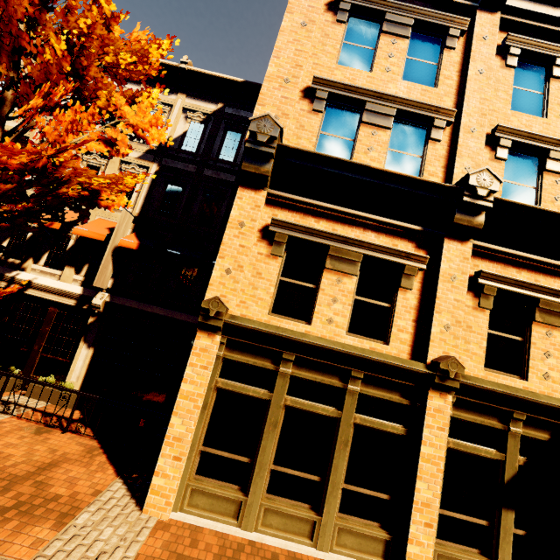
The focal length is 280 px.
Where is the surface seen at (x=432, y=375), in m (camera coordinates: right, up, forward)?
(3.16, -1.98, 5.79)

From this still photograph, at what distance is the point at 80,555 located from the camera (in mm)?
4141

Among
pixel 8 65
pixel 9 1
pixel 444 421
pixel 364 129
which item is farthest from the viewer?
pixel 364 129

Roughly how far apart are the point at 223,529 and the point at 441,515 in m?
4.40

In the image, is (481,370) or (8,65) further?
(481,370)

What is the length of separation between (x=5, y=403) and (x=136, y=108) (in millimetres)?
8297

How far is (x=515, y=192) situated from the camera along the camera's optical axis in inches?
287

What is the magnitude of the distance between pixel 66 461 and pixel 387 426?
710 cm

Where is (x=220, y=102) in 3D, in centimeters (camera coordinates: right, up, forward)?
(-250, 749, 1184)

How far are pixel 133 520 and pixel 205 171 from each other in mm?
10703

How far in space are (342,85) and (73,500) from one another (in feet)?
35.4

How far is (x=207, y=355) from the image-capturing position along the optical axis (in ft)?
19.1

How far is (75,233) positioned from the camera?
9.64 m

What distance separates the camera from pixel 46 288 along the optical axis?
9.96m

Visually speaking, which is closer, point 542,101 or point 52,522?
point 52,522

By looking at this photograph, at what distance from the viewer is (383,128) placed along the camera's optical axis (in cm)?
725

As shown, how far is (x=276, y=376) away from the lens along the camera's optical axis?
19.9ft

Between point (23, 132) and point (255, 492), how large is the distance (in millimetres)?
7628

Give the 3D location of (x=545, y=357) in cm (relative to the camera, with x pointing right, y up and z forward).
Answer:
(606, -177, 639)

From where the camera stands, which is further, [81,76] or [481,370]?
[481,370]

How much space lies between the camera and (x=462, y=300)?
632 centimetres

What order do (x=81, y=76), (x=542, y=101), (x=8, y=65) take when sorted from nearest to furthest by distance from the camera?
(x=8, y=65), (x=81, y=76), (x=542, y=101)

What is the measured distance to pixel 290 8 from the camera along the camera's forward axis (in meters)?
7.60
